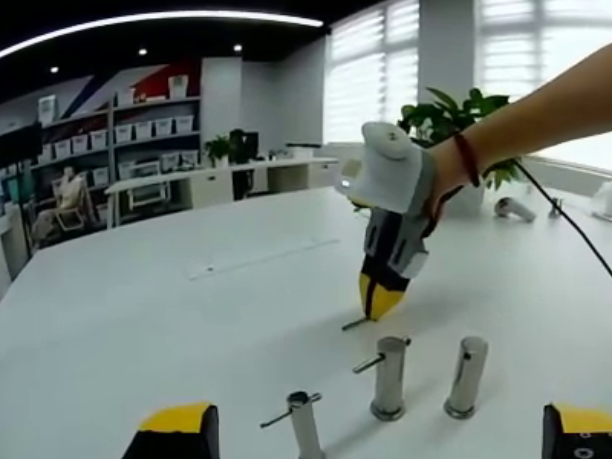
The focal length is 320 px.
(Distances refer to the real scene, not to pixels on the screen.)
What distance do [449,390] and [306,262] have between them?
0.336 m

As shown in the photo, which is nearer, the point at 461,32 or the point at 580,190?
the point at 580,190

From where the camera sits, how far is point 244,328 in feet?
1.131

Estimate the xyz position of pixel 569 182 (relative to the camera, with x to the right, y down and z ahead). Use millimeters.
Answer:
(1835, -404, 1731)

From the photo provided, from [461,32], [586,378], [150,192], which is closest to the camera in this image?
[586,378]

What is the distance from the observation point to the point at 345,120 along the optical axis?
406.1 cm

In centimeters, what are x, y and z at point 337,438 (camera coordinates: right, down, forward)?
(1.6, 14.4, 19.1)

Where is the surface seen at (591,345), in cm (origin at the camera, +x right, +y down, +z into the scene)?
(30.1, 11.9, 22.9)

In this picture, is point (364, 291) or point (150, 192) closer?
point (364, 291)

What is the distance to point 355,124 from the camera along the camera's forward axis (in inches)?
153.75

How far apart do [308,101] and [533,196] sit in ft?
13.550

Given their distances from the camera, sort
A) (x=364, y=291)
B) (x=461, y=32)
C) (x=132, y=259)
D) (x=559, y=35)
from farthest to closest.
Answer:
(x=461, y=32), (x=559, y=35), (x=132, y=259), (x=364, y=291)

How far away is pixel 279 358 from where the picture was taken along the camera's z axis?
288 mm

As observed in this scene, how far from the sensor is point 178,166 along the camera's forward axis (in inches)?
186.69

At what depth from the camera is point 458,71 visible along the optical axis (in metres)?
2.413

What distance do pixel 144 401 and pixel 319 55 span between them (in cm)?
498.9

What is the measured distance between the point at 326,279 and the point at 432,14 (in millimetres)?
3247

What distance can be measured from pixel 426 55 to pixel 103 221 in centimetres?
471.1

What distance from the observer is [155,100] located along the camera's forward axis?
4.421 meters

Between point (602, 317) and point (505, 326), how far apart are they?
15.8 centimetres

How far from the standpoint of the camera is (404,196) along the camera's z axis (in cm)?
26.1

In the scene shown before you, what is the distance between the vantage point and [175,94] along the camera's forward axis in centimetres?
456.8

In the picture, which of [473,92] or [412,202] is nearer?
[412,202]
